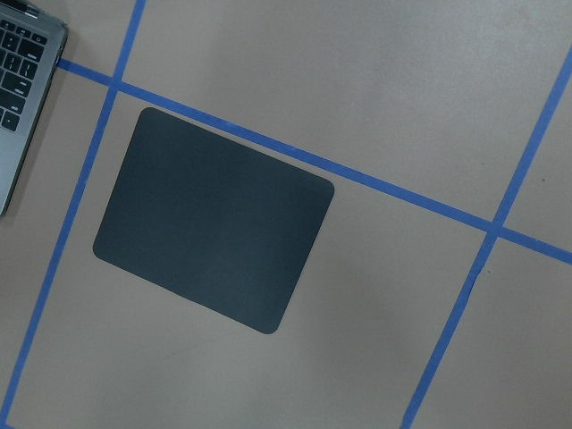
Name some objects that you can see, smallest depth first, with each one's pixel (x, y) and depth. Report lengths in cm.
black mouse pad: [223, 225], 41.0 cm
gray laptop: [32, 41], 41.4 cm

